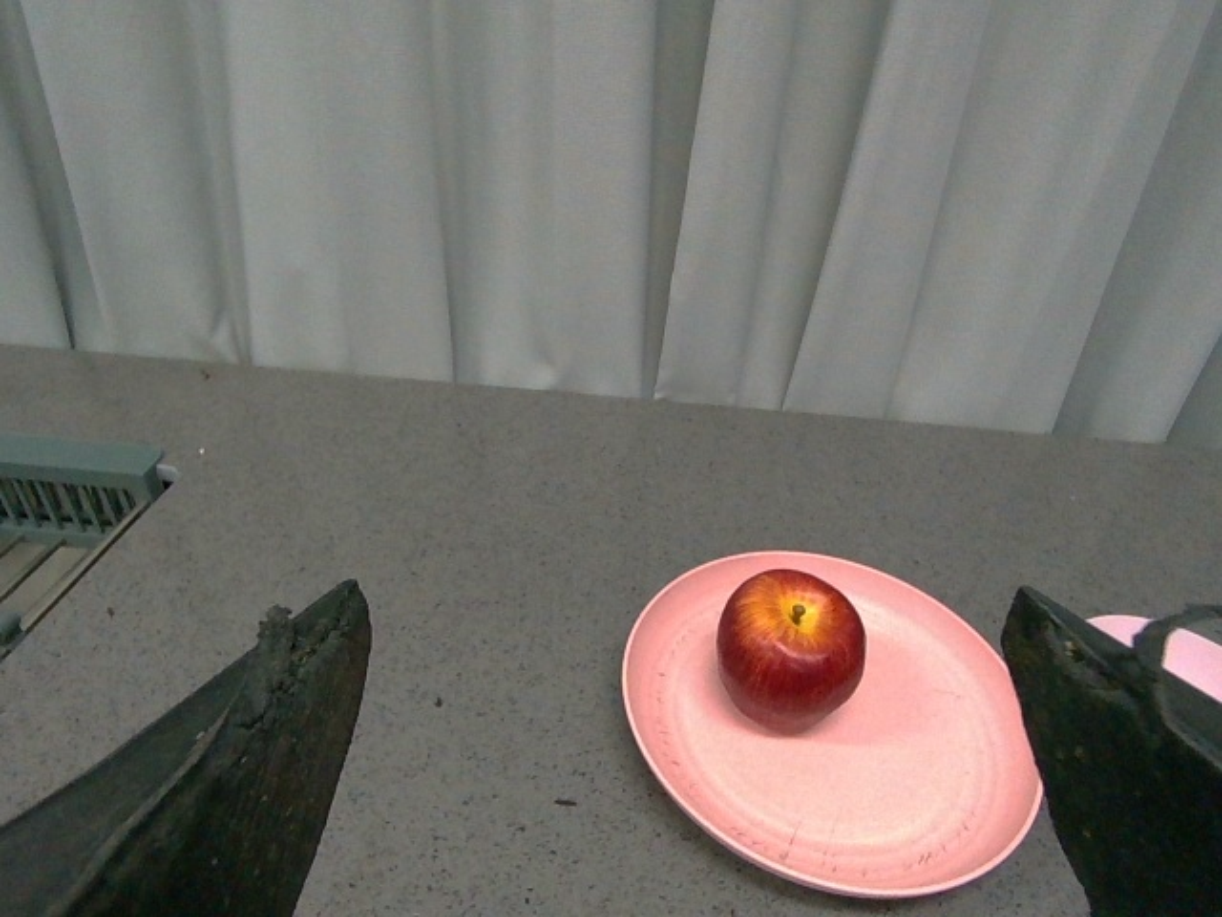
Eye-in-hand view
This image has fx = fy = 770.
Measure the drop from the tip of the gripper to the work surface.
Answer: 28.3 centimetres.
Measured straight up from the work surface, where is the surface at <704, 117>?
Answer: 26.3 centimetres.
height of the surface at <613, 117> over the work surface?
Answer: 25.7 centimetres.
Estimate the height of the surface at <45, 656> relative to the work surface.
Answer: 0.0 centimetres.
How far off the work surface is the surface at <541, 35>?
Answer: 31.2 centimetres.
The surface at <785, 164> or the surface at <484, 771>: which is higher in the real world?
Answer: The surface at <785, 164>.
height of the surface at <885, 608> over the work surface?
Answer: 1.8 centimetres.
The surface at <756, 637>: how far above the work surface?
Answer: 6.9 centimetres.
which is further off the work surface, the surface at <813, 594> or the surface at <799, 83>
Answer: The surface at <799, 83>.
